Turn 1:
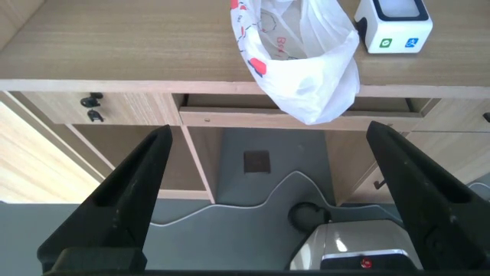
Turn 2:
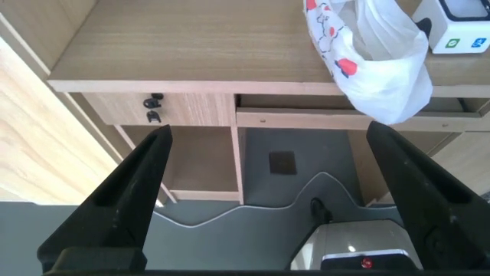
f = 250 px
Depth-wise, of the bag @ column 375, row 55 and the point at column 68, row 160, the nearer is the bag @ column 375, row 55.
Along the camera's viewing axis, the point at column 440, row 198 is 83 millimetres out.
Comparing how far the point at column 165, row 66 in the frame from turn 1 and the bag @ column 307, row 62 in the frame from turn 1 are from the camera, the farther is the point at column 165, row 66 in the frame from turn 1.
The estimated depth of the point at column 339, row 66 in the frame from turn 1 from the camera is 372 millimetres.
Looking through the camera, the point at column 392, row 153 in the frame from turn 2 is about 107 millimetres away.
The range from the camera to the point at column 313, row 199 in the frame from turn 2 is 1029 millimetres.
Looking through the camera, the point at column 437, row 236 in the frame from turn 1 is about 82 millimetres away.
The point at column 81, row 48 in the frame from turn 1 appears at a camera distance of 478 millimetres.
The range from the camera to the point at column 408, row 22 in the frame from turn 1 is 423 millimetres.
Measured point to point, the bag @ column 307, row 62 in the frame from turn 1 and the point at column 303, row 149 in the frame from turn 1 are 864 millimetres apart.
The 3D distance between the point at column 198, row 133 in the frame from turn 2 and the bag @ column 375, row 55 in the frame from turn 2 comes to 758 millimetres.
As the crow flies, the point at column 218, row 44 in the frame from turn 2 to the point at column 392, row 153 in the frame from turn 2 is 439 millimetres.
